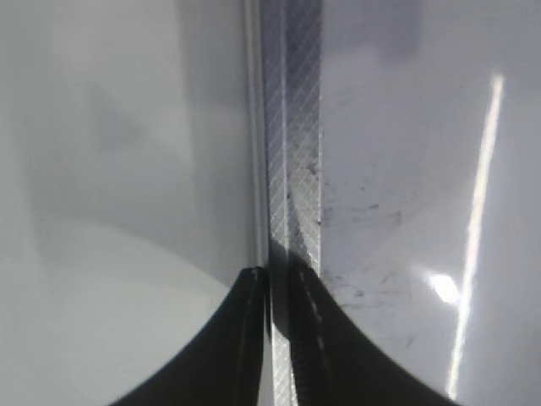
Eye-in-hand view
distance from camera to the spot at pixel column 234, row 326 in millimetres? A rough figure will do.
85 mm.
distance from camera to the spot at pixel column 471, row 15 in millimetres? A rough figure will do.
106 mm.
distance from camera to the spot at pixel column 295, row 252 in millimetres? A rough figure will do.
113 mm.
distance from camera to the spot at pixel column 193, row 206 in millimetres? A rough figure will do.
107 mm.
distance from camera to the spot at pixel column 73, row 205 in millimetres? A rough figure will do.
99 mm.
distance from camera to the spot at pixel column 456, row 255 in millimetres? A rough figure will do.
131 mm.
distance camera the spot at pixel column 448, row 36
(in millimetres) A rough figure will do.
106 mm.
